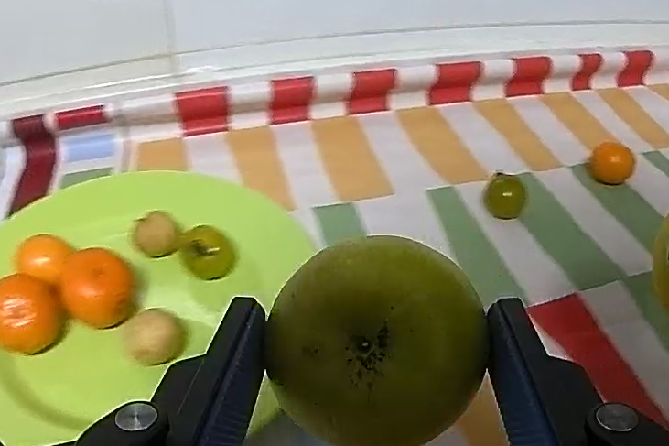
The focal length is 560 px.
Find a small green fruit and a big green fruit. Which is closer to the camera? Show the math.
Small green fruit: pixel (209, 253), depth ≈ 28.7 cm
Big green fruit: pixel (378, 342), depth ≈ 10.6 cm
Depths: 10.6 < 28.7
Answer: big green fruit
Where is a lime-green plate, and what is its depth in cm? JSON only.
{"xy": [90, 397], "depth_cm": 22.6}
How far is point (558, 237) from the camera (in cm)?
34.7
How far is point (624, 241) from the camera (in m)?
0.345
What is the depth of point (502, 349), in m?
0.104
